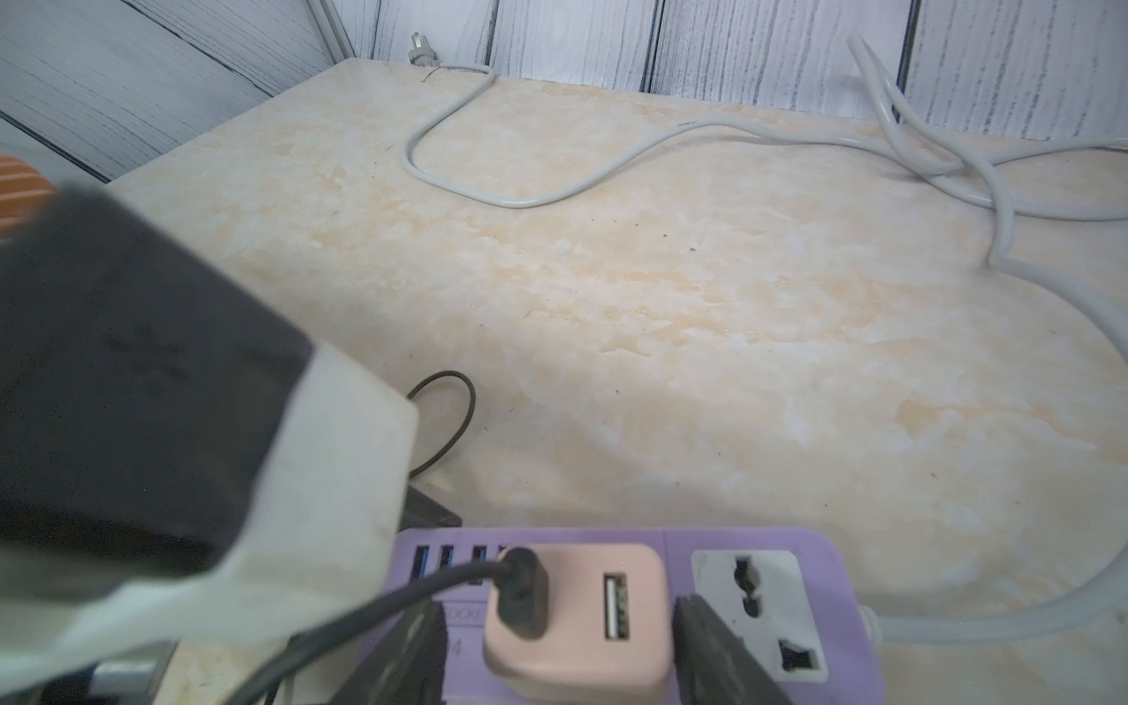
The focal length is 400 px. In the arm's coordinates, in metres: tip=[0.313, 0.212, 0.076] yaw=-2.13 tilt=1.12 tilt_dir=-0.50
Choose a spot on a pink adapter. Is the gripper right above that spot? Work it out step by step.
Pink adapter: at (579, 665)
Where the gripper would land: (560, 595)
Gap right in the image ≈ 0.006 m
Gap up in the image ≈ -0.014 m
Image right, in the arm's axes = (cos(yaw), sin(yaw)) = (cos(-2.13), sin(-2.13)) = (-0.531, -0.848)
Image up, in the arm's axes = (-sin(yaw), cos(yaw)) = (0.848, -0.531)
Move = gap right × image right + gap up × image up = 0.006 × (-0.531, -0.848) + (-0.014) × (0.848, -0.531) = (-0.015, 0.002) m
Goal = tip + move = (0.313, 0.212) + (-0.015, 0.002) = (0.298, 0.214) m
Distance to move = √((-0.015)² + 0.002²) = 0.015 m
Lined up (within 0.02 m)? 0.015 < 0.02, so yes
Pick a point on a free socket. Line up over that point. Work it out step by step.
Free socket: at (756, 604)
Where the gripper would land: (560, 595)
Gap right in the image ≈ 0.052 m
Gap up in the image ≈ 0.001 m
Image right, in the arm's axes = (cos(yaw), sin(yaw)) = (cos(-2.13), sin(-2.13)) = (-0.531, -0.848)
Image up, in the arm's axes = (-sin(yaw), cos(yaw)) = (0.848, -0.531)
Move = gap right × image right + gap up × image up = 0.052 × (-0.531, -0.848) + 0.001 × (0.848, -0.531) = (-0.027, -0.045) m
Goal = tip + move = (0.313, 0.212) + (-0.027, -0.045) = (0.286, 0.167) m
Distance to move = √((-0.027)² + (-0.045)²) = 0.052 m
Lined up before the move (within 0.02 m)? 0.052 ≥ 0.02, so no
